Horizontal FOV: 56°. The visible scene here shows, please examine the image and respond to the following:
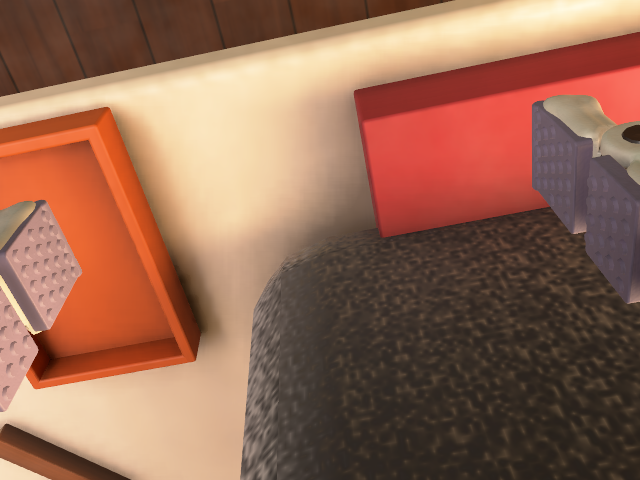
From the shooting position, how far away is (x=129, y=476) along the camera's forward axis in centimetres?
53.5

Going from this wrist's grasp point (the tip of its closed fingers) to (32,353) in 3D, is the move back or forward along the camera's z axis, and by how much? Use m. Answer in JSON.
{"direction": "back", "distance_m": 0.018}

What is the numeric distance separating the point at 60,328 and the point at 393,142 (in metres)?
0.27

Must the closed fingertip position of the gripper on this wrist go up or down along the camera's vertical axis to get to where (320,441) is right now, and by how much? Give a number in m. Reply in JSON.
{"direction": "down", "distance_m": 0.092}

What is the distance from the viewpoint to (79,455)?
1.698 ft

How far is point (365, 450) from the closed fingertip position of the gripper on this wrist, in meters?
0.12

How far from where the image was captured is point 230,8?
1049mm

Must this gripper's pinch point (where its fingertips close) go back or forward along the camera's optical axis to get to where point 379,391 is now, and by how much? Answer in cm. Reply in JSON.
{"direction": "forward", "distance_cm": 10.3}

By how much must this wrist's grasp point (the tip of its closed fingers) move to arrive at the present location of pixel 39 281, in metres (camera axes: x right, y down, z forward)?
(-0.057, 0.021, -0.011)

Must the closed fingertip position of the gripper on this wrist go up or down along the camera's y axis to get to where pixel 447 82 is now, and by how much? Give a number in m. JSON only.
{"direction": "up", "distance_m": 0.075}

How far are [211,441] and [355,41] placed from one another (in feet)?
1.15

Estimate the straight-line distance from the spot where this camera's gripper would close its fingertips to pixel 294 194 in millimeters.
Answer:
242

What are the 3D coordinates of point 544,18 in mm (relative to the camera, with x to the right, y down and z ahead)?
(124, -123, 337)

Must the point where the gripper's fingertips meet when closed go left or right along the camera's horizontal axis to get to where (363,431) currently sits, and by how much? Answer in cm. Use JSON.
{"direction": "right", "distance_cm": 2.4}

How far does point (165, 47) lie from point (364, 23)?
0.81 m

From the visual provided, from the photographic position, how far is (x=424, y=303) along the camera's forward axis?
292 mm

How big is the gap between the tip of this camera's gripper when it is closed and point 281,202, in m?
0.24

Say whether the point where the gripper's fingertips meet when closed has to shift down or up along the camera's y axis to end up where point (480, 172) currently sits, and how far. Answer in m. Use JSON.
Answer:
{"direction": "up", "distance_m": 0.025}

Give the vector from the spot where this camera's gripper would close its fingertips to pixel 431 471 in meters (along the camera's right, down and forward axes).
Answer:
(0.047, 0.094, 0.068)

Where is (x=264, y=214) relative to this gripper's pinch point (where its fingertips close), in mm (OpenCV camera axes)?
(-29, -5, 248)
